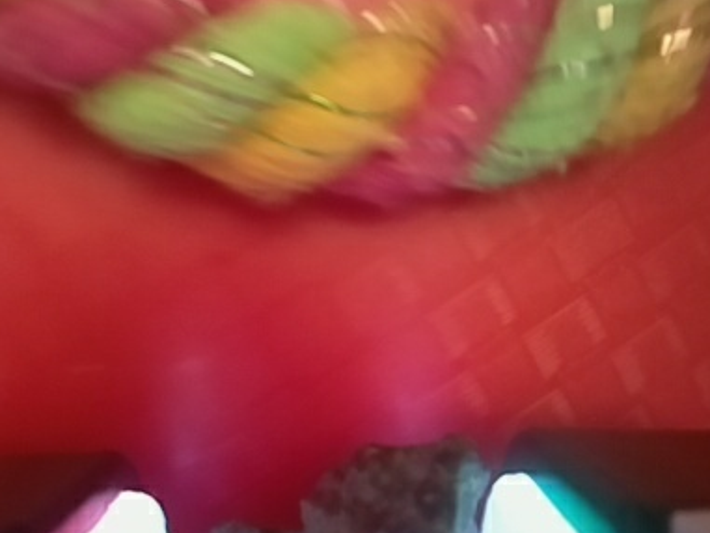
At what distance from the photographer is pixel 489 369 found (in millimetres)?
76

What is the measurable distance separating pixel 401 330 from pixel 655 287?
0.033 meters

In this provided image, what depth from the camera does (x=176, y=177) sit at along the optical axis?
0.214 feet

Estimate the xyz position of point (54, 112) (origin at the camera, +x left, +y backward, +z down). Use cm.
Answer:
(3.1, -6.2, -1.6)

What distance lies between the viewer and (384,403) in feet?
0.242

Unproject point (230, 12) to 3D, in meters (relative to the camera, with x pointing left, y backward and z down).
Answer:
(0.011, -0.052, -0.022)

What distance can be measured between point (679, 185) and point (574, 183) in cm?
1.4

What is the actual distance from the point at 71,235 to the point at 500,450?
0.186 feet

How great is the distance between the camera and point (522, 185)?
0.239 ft

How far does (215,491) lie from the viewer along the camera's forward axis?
0.071 metres

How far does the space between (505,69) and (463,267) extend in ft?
0.081

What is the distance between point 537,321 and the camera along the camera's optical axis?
7.6 centimetres

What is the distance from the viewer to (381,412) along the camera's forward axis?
7.4cm

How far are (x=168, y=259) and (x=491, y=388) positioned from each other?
41 mm

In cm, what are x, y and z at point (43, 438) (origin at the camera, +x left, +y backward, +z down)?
(3.5, -6.7, 2.0)

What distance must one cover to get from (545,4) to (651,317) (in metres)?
0.042

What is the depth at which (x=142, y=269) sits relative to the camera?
0.066 m

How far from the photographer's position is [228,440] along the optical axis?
7.1 cm
